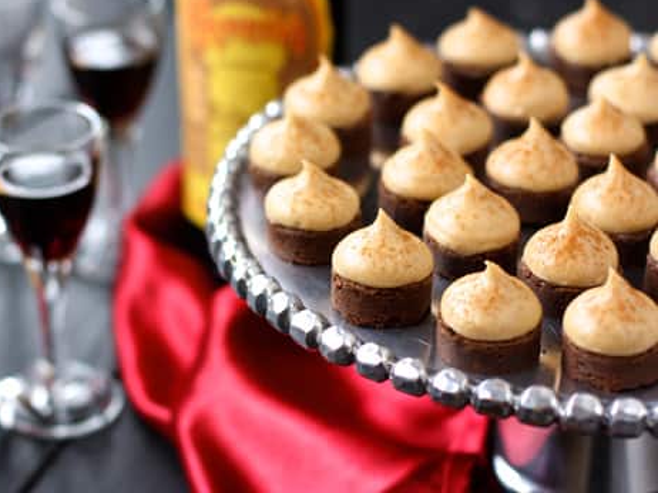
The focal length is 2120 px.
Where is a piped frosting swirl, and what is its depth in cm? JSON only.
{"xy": [382, 255], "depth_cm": 66.0}
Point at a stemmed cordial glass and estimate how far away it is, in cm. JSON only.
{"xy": [49, 244], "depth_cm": 73.9}
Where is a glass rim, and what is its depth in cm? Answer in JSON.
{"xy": [36, 110], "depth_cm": 76.3}
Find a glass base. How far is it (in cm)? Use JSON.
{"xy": [60, 402], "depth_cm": 76.7}
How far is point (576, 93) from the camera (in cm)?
79.3
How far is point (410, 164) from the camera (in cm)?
71.1
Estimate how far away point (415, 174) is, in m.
0.71
